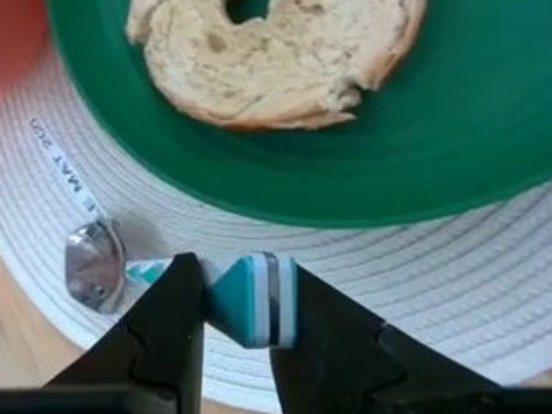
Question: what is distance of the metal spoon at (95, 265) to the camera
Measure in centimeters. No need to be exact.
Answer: ~24 centimeters

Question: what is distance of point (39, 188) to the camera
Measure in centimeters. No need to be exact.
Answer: ~26 centimeters

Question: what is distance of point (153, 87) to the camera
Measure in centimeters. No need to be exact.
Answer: ~22 centimeters

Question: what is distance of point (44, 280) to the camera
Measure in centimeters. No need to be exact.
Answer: ~26 centimeters

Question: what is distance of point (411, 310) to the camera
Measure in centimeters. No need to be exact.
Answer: ~20 centimeters

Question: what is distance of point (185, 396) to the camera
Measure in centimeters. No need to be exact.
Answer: ~6 centimeters

